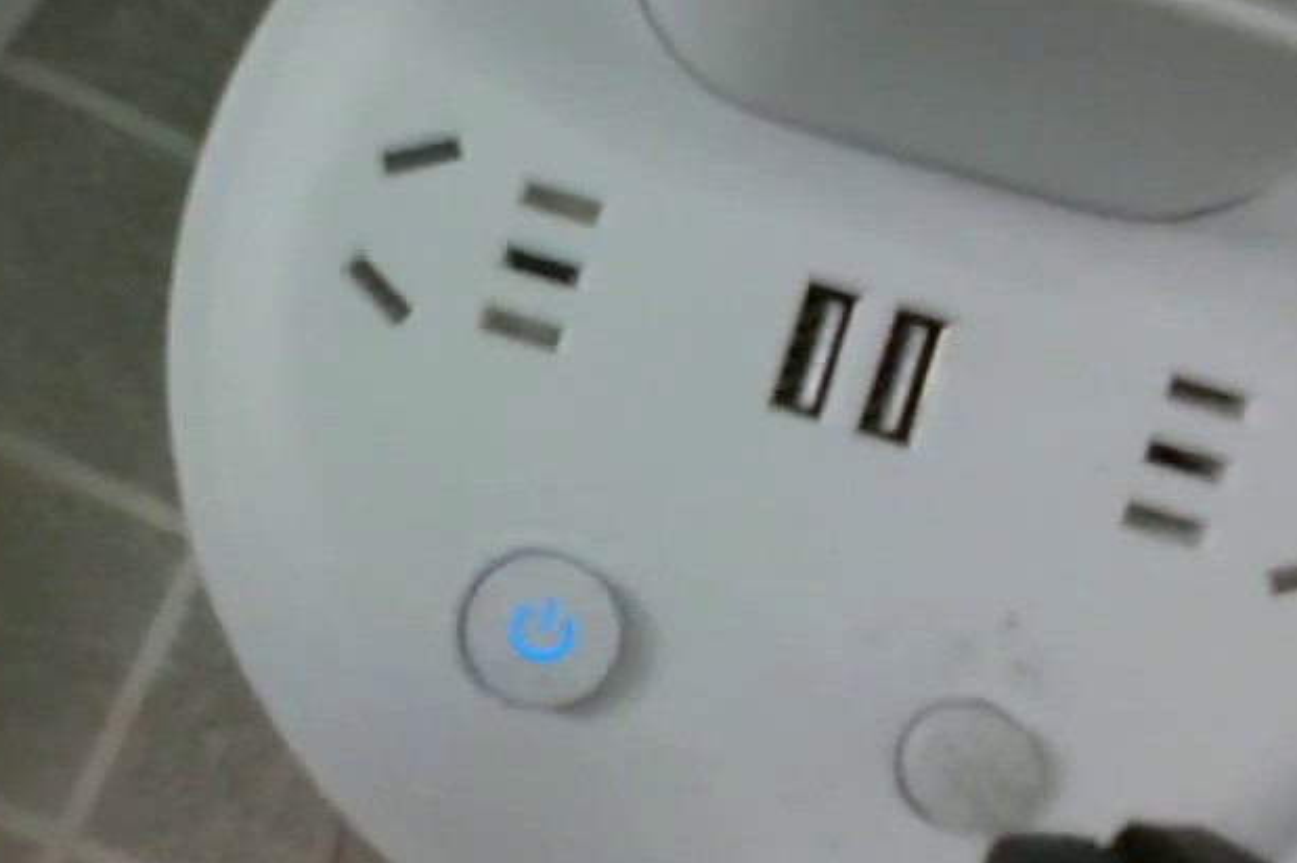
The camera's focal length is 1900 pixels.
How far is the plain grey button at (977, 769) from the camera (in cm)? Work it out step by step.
Actual span ≈ 1.5 cm
Endpoints: (897, 745), (1051, 793)
Apparent span = √((1051 - 897)² + (793 - 745)²) = 161 px
Depth = focal length × actual span / apparent span = 1900 × 1.5 / 161 = 17.7 cm
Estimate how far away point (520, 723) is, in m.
0.181
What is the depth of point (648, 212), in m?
0.179
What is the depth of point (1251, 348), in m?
0.177
